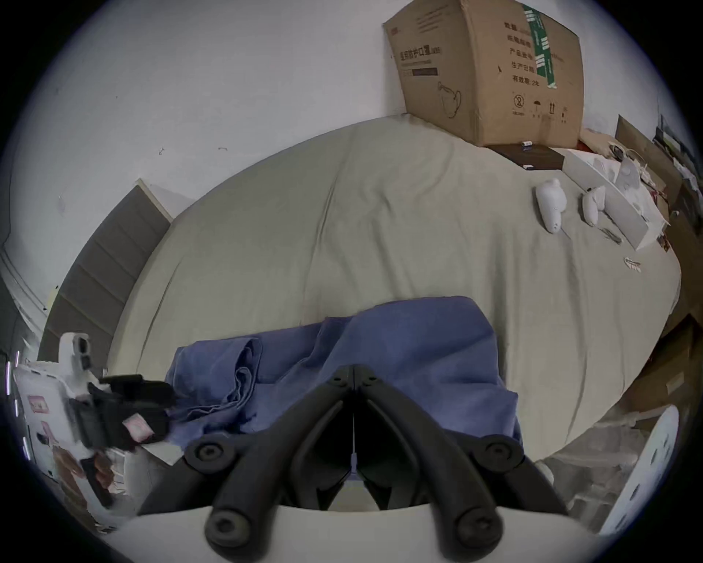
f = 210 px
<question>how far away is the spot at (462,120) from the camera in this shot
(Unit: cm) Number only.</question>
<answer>41.6</answer>
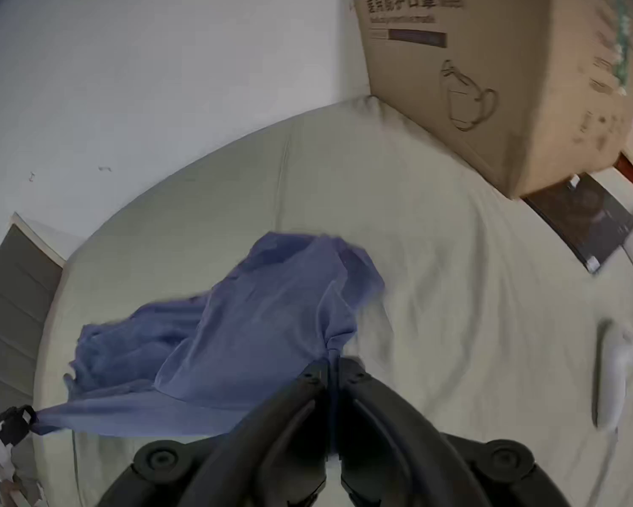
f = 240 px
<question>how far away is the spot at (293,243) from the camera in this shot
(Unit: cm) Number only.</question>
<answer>33.3</answer>
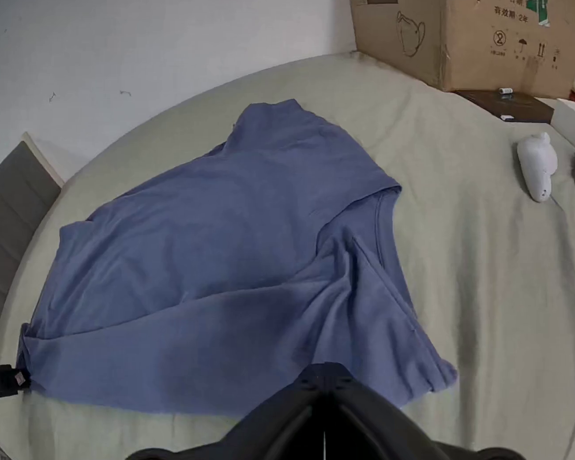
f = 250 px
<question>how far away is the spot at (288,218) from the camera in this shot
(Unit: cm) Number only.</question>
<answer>24.9</answer>
